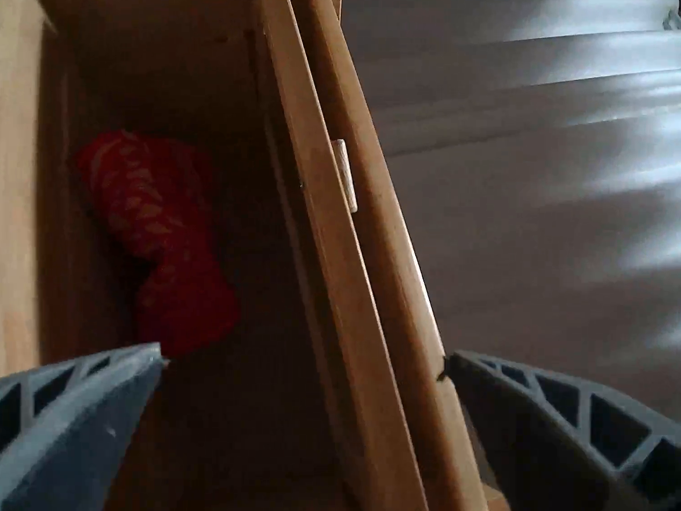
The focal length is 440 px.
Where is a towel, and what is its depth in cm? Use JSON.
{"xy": [161, 236], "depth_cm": 29.3}
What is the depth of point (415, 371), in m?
0.219
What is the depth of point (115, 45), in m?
0.348
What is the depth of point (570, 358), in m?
1.076
